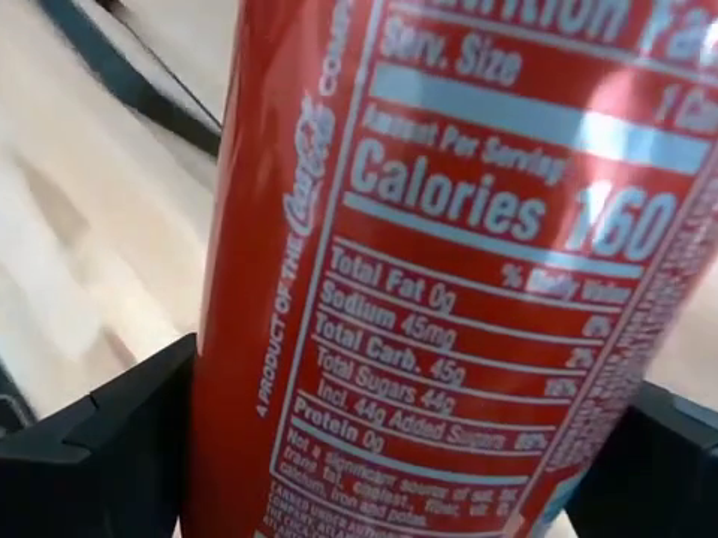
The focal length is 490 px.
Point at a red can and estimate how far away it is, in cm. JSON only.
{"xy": [494, 157], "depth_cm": 4.9}
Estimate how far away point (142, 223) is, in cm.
35.8
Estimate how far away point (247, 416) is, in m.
0.066
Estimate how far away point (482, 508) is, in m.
0.062
